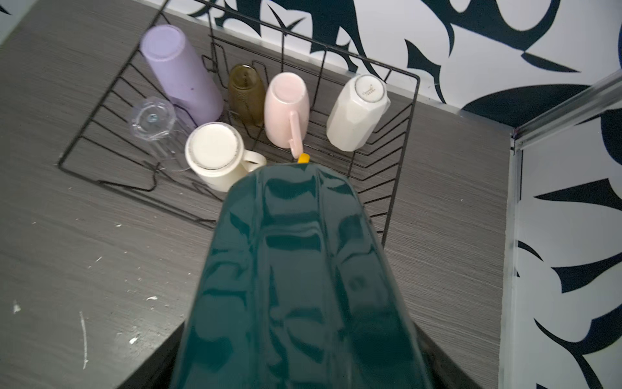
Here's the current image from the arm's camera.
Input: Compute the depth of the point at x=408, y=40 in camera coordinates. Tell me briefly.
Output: The point at x=408, y=40 appears at a camera distance of 17.1 inches.
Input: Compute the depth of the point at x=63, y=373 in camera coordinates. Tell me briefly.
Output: The point at x=63, y=373 appears at a camera distance of 12.9 inches.
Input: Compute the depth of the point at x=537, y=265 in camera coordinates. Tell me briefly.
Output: The point at x=537, y=265 appears at a camera distance of 16.6 inches.
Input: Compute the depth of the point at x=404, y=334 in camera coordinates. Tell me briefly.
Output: The point at x=404, y=334 appears at a camera distance of 2.6 inches.
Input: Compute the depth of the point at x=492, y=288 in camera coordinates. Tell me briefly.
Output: The point at x=492, y=288 appears at a camera distance of 15.8 inches.
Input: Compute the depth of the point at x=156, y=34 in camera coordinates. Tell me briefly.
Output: The point at x=156, y=34 appears at a camera distance of 11.9 inches.
